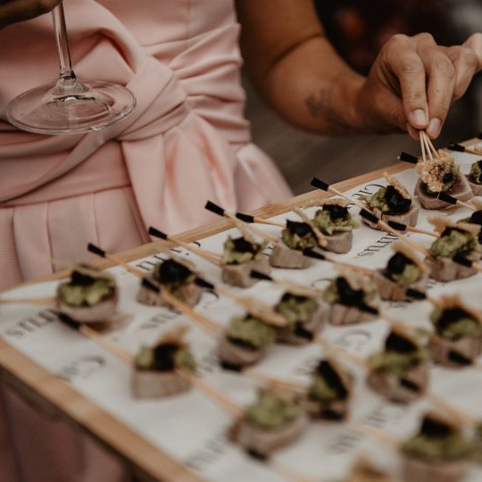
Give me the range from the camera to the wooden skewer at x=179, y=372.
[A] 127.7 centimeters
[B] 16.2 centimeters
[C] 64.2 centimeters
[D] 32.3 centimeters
[C]

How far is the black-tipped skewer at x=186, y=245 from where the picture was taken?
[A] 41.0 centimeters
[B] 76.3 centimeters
[B]

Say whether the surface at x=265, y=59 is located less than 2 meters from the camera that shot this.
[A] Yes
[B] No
[A]

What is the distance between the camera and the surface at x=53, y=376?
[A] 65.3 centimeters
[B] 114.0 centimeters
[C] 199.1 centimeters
[A]

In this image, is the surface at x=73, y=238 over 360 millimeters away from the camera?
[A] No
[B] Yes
[B]

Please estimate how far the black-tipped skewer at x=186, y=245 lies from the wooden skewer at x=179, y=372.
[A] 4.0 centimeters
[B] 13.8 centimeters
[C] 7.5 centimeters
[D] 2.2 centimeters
[B]

